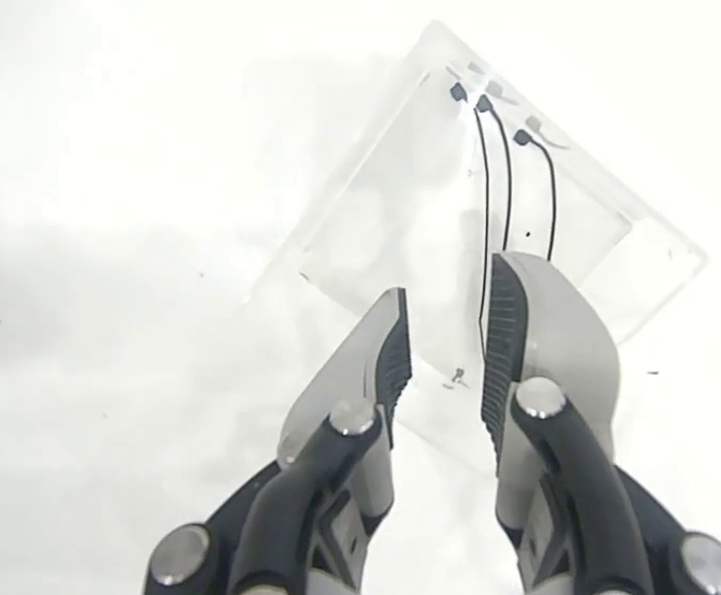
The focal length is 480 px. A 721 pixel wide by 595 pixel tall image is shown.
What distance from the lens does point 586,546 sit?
0.056m

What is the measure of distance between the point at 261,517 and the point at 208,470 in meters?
0.151

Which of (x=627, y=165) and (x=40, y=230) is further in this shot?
(x=40, y=230)

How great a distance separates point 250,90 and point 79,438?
154 millimetres

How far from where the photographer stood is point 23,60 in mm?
162

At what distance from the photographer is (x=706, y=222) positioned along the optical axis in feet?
0.467

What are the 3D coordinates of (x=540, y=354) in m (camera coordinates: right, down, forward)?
(0.033, 0.011, 0.083)

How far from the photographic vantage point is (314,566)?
0.070 m

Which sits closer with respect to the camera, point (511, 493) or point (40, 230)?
point (511, 493)

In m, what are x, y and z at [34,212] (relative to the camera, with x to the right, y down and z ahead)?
(-0.105, -0.029, 0.180)

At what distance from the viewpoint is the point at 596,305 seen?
6.25 inches

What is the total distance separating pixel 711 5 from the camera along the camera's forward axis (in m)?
0.121

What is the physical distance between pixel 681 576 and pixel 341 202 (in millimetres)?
134

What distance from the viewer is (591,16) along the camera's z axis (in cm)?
12.8

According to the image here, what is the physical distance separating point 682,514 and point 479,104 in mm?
189

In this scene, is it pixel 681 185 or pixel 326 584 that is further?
pixel 681 185

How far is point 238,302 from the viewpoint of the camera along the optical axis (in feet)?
0.593
